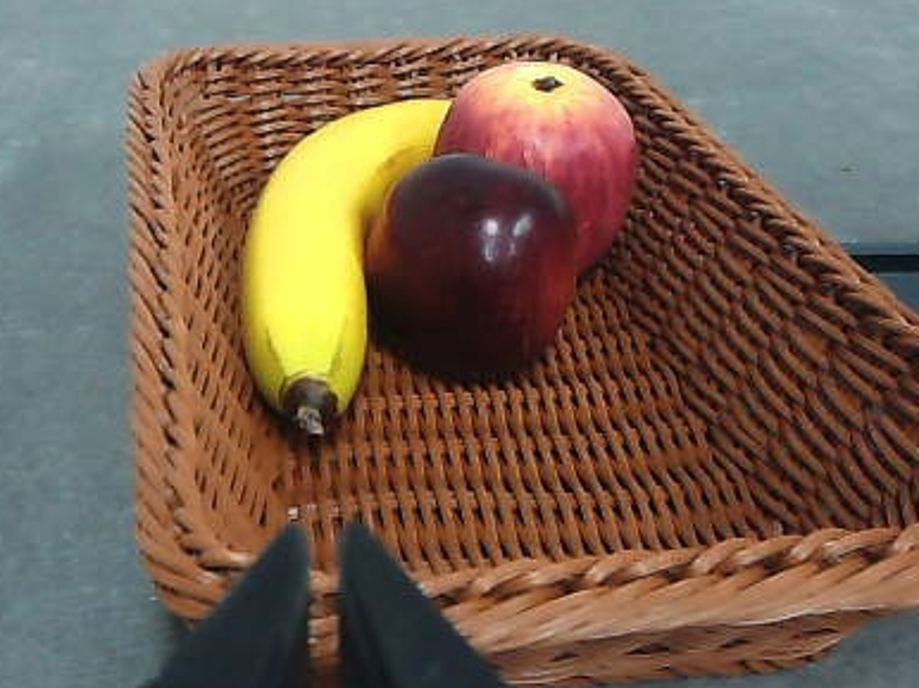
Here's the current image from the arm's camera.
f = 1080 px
**Question:** Straight-line distance, the banana near <320, 201> to the brown woven basket near <748, 463>?
[A] 0.236 meters
[B] 0.618 meters
[C] 0.146 meters
[D] 0.382 meters
**Answer:** C

**Question:** Edge to edge, how wide is the dark maroon apple near <474, 236>?
[A] 0.169 meters
[B] 0.281 meters
[C] 0.061 meters
[D] 0.102 meters
**Answer:** C

**Question:** Need to know the nearer one: the brown woven basket or the red-orange apple near <541, 117>.
[A] the brown woven basket
[B] the red-orange apple
**Answer:** A

**Question:** How far from the camera would you say the dark maroon apple near <474, 236> is?
[A] 0.301 meters
[B] 0.154 meters
**Answer:** A

